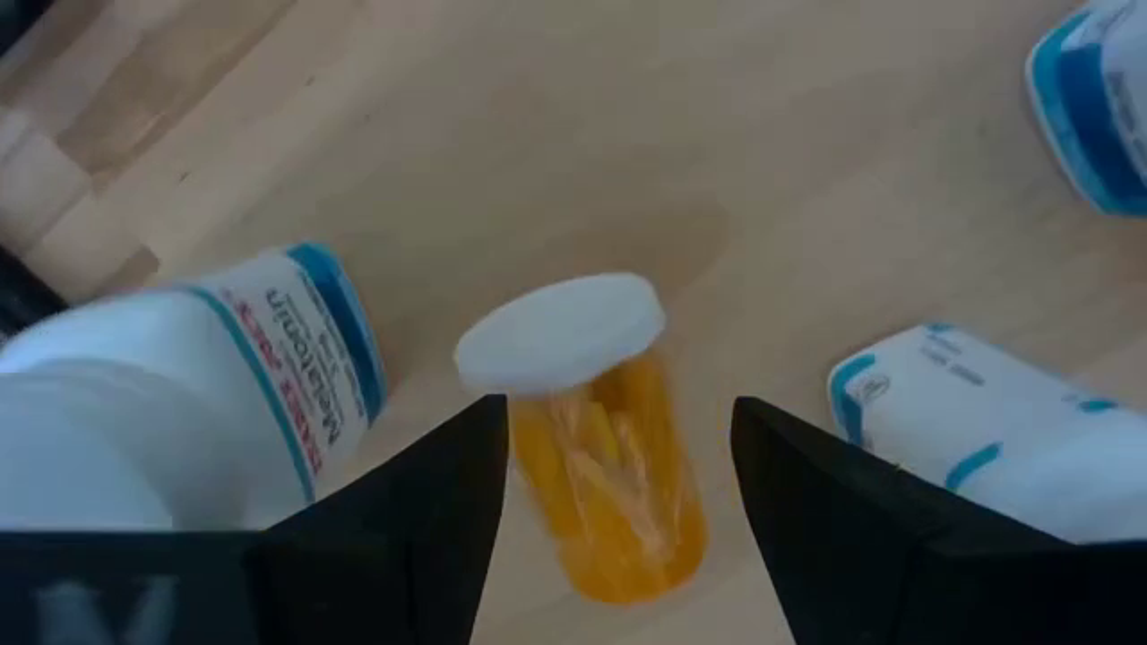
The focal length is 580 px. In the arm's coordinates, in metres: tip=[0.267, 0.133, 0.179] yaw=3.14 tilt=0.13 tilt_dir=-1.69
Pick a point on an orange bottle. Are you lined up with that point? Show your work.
Orange bottle: at (601, 457)
Where the gripper would land: (626, 413)
Gap right in the picture ≈ -0.006 m
Gap up in the picture ≈ -0.009 m
Picture right, in the arm's axes = (cos(yaw), sin(yaw)) = (cos(3.14), sin(3.14)) = (-1.000, 0.002)
Picture up, in the arm's axes = (-sin(yaw), cos(yaw)) = (-0.002, -1.000)
Move = gap right × picture right + gap up × picture up = -0.006 × (-1.000, 0.002) + (-0.009) × (-0.002, -1.000) = (0.006, 0.009) m
New position = tip + move = (0.267, 0.133) + (0.006, 0.009) = (0.273, 0.142) m
Distance to move = √(0.006² + 0.009²) = 0.011 m
Lined up (within 0.02 m)? 0.011 < 0.02, so yes
